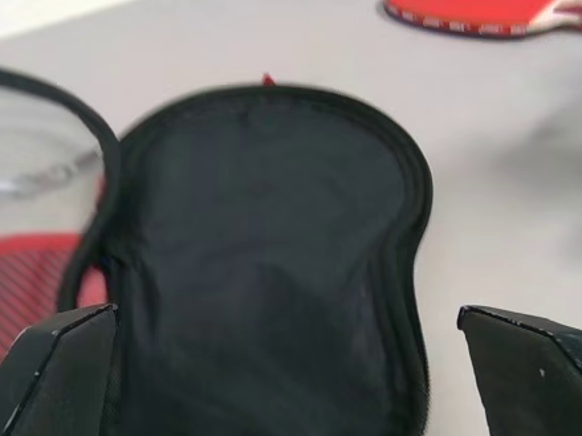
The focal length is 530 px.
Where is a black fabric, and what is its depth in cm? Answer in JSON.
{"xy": [261, 236], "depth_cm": 24.5}
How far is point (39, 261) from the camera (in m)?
0.220
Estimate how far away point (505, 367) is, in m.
0.088
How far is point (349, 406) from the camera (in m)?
0.180
